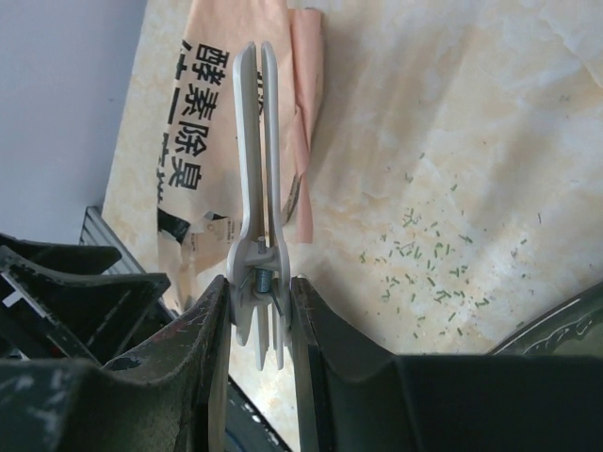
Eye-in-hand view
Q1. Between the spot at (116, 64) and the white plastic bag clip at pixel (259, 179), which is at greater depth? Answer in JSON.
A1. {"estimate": "spot at (116, 64)"}

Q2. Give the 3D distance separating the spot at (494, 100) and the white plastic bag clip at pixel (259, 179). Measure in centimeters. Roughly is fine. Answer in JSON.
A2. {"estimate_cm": 25}

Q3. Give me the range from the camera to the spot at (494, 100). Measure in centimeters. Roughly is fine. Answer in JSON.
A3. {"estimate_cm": 31}

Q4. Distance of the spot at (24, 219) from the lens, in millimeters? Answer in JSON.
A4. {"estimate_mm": 677}

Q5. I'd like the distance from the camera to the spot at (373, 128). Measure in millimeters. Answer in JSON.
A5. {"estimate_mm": 375}

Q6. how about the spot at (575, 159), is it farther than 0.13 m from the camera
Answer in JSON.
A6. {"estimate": true}

